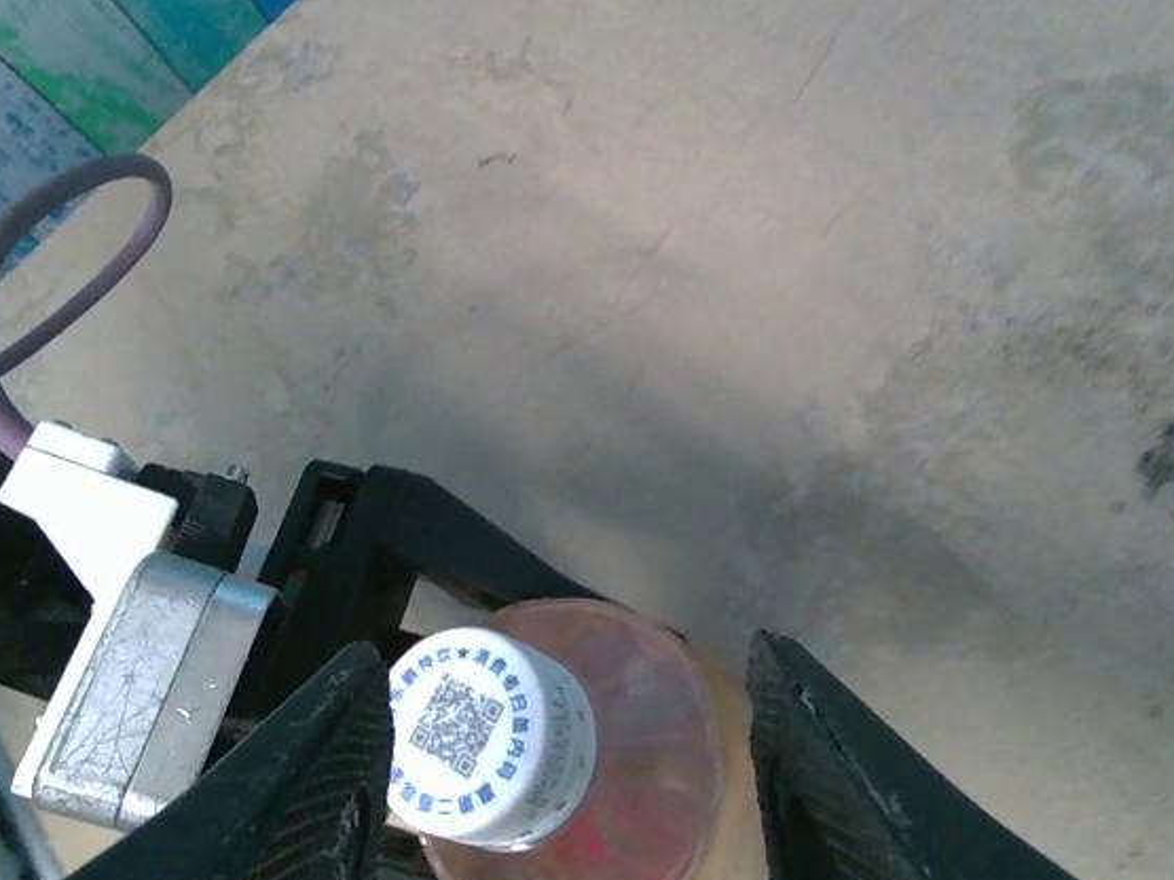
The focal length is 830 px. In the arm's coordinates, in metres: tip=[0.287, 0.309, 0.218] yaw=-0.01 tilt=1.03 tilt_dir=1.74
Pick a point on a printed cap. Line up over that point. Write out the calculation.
Printed cap: at (487, 737)
Where the gripper would land: (675, 750)
Gap right in the picture ≈ -0.019 m
Gap up in the picture ≈ -0.002 m
Picture right, in the arm's axes = (cos(yaw), sin(yaw)) = (cos(-0.01), sin(-0.01)) = (1.000, -0.010)
Picture up, in the arm's axes = (-sin(yaw), cos(yaw)) = (0.010, 1.000)
Move = gap right × picture right + gap up × picture up = -0.019 × (1.000, -0.010) + (-0.002) × (0.010, 1.000) = (-0.019, -0.002) m
New position = tip + move = (0.287, 0.309) + (-0.019, -0.002) = (0.268, 0.307) m
Distance to move = √((-0.019)² + (-0.002)²) = 0.019 m
Lined up before moving (within 0.02 m)? 0.019 < 0.02, so yes
